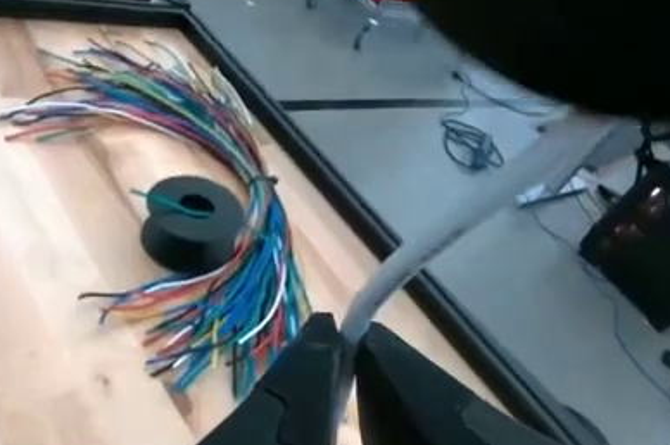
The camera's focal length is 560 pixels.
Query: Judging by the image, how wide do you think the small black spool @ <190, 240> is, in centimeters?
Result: 6.1 cm
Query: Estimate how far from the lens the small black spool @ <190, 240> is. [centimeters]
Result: 36.1 cm
